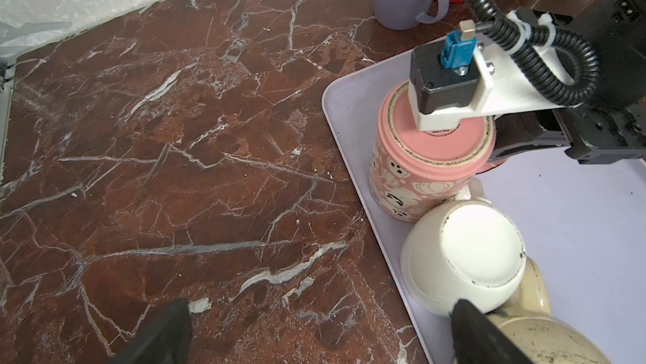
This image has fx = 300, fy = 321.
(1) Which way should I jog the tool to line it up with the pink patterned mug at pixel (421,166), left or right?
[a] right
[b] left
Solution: [a] right
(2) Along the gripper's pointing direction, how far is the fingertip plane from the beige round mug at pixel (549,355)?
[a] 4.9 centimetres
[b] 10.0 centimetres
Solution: [a] 4.9 centimetres
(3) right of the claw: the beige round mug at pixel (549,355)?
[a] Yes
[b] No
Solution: [a] Yes
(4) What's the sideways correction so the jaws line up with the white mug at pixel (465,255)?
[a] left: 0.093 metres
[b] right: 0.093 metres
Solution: [b] right: 0.093 metres
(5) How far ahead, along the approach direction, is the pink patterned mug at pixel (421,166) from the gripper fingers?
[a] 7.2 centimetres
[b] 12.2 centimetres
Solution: [b] 12.2 centimetres
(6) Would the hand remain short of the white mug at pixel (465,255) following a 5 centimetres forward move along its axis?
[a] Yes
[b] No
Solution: [a] Yes
